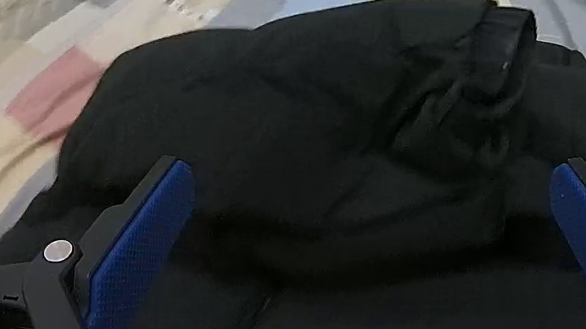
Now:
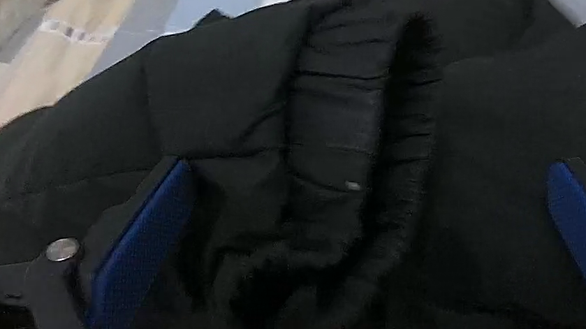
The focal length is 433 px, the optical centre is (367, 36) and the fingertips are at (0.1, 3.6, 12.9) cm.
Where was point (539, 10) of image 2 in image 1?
[574, 60]
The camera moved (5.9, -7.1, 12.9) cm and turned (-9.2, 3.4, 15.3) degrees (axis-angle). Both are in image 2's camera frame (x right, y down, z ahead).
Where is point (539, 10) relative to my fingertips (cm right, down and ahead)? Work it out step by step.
Same point in image 1: (574, 60)
Lens distortion: significant, but it mostly cancels in the depth
Without the rotation = (574, 60) rotated by (9.2, -3.4, -15.3) degrees = (536, -60)
Disparity in y = -60 - 10 = -70 px
Pixels from centre = -60 - 36 = -96 px
Depth = (focal length × move down - pixels from centre × move ahead) / disparity = (433 × (-7.1) - (-96) × 12.9) / (-70) = (-3074.3 - (-1238.4)) / (-70) = -1835.9 / (-70) = 26.2 cm
Right of the camera ≈ 11.0 cm
Down from the camera ≈ -1.6 cm
From the fingertips = (right, down, depth) - fingertips = (11.0, -1.6, 26.2) - (0.1, 3.6, 12.9) = (10.9, -5.2, 13.3) cm
Between the fingers? no
